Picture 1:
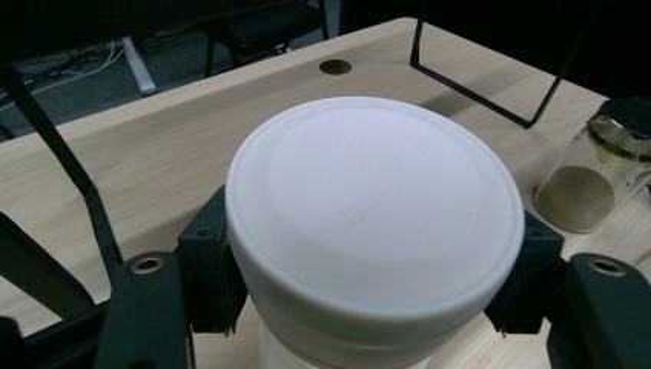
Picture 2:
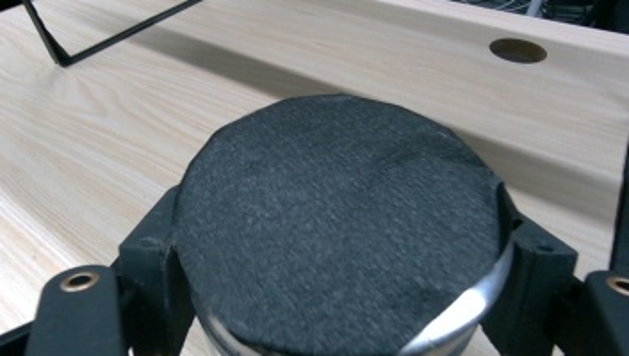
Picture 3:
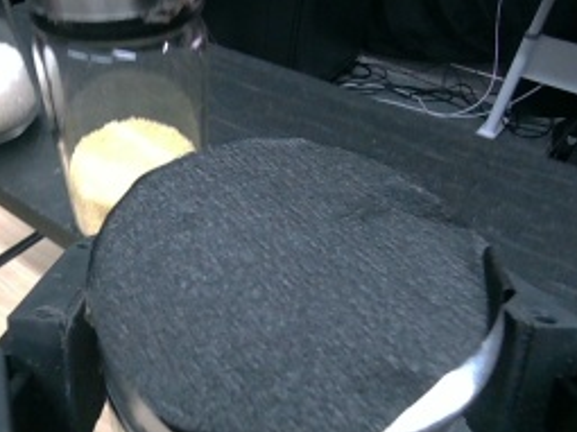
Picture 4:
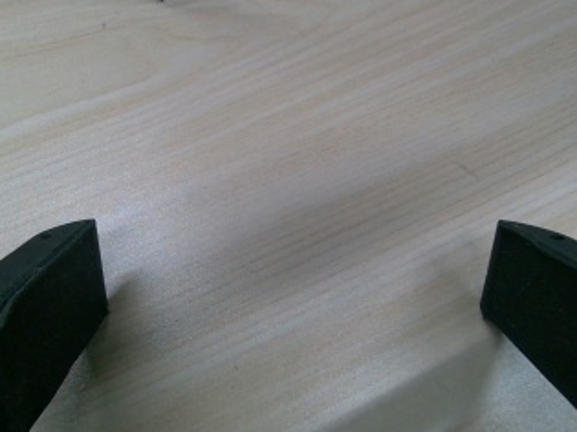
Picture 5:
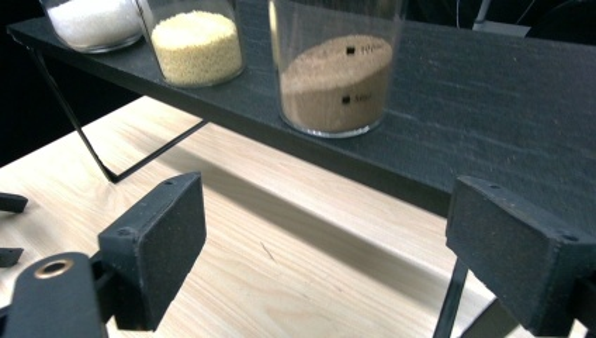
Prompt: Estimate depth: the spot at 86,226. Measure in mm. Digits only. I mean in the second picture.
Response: 225

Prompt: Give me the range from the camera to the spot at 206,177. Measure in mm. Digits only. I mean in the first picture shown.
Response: 346

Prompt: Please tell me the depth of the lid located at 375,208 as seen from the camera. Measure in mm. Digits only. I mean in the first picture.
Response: 69

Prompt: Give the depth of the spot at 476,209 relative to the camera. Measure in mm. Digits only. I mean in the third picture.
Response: 242

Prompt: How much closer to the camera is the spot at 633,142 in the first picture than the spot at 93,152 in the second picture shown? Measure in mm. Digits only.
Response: 43

